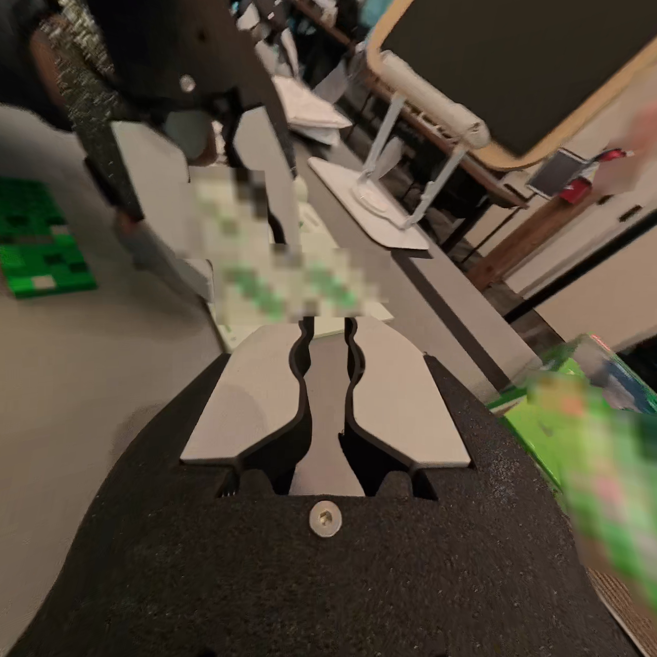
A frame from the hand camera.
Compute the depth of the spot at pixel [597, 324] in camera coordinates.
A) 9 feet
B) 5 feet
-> A) 9 feet
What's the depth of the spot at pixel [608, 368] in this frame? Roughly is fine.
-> 1 foot
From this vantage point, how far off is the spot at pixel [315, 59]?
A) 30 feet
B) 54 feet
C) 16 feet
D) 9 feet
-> D) 9 feet
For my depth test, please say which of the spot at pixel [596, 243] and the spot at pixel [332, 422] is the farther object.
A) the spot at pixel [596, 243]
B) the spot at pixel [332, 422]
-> A) the spot at pixel [596, 243]
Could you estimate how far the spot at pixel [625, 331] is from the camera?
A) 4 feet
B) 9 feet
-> B) 9 feet
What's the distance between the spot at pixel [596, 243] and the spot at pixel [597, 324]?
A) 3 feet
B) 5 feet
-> A) 3 feet
